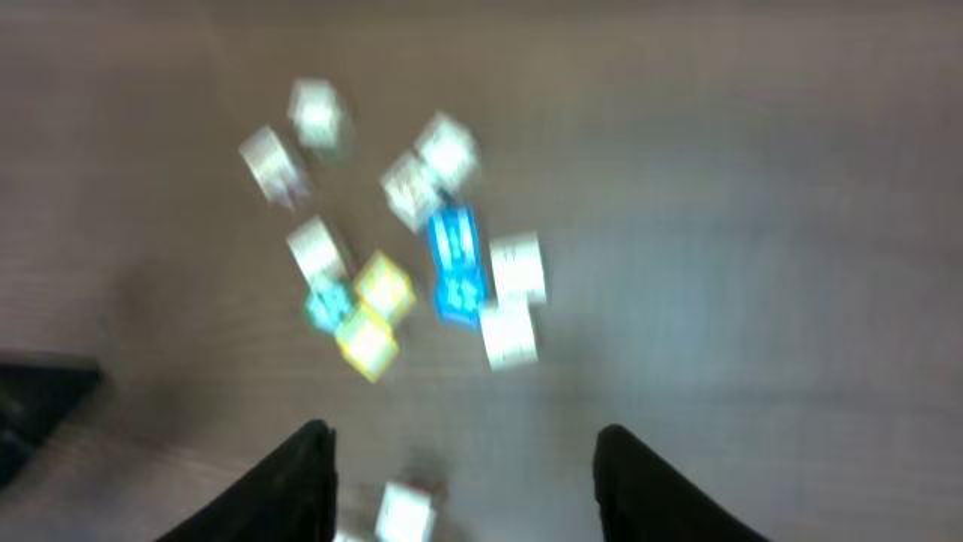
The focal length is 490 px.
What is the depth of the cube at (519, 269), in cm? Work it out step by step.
True size: about 3.1 cm
Opposite edges: (492, 274), (541, 266)
Apparent size = sqrt((541 - 492)^2 + (274 - 266)^2) = 50 px
Depth = focal length * true size / apparent size = 490 * 3.1 / 50 = 30.4 cm
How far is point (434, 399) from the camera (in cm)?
33.6
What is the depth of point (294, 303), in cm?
37.5
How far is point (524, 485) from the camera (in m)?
0.312
